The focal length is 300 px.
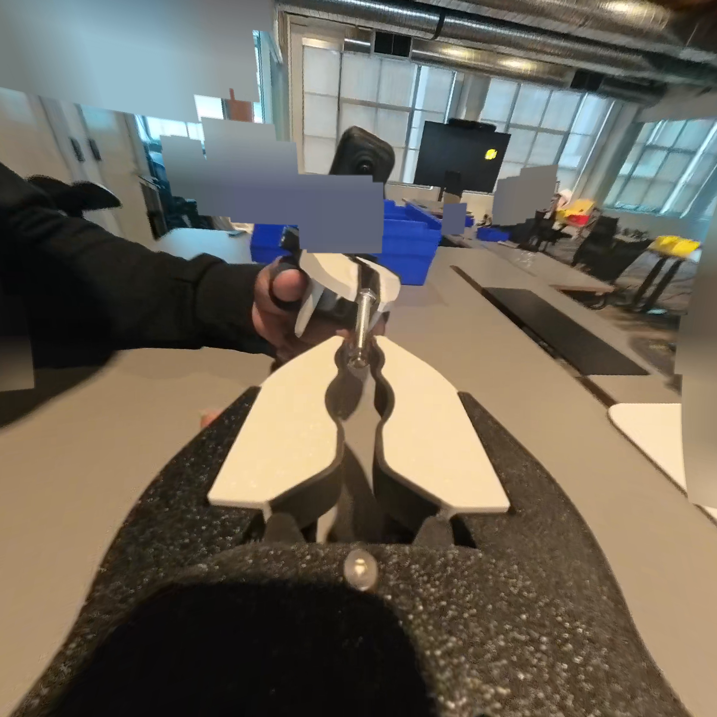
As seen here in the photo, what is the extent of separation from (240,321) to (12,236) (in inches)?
7.40

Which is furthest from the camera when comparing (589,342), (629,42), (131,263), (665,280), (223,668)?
(629,42)

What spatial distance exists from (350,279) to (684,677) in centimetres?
24.2

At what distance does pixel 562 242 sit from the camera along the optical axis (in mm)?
4716

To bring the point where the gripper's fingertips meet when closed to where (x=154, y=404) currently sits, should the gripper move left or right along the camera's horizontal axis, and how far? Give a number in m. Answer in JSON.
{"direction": "left", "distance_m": 0.161}

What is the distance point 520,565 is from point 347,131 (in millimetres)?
272

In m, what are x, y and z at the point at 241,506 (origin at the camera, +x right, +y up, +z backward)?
(-0.024, -0.030, -0.062)

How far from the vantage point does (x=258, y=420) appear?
0.081 metres

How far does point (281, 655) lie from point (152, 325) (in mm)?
315

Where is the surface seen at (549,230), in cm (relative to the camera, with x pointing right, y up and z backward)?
(268.1, 179.5, -422.2)

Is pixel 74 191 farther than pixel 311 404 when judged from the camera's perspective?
Yes

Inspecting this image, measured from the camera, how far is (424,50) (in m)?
4.539

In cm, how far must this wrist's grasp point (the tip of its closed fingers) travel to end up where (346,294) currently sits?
2.3

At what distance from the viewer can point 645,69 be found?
4383 mm

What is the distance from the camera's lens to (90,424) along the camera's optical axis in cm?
21.6

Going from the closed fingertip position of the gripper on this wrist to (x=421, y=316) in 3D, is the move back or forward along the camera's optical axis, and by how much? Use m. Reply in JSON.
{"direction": "forward", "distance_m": 0.278}

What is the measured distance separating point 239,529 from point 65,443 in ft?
0.745

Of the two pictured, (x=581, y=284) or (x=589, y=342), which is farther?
(x=581, y=284)

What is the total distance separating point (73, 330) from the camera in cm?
27.9

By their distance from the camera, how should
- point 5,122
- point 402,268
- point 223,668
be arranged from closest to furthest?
1. point 223,668
2. point 402,268
3. point 5,122

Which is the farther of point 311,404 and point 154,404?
point 154,404

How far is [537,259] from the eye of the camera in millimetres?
2767

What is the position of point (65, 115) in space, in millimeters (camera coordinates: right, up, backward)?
(-2148, 1779, -2206)

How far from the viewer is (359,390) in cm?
27.9

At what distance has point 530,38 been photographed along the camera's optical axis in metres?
4.070

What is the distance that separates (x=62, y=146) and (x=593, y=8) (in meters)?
5.620

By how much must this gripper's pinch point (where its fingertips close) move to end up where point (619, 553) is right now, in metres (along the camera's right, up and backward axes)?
(0.158, -0.128, -0.038)
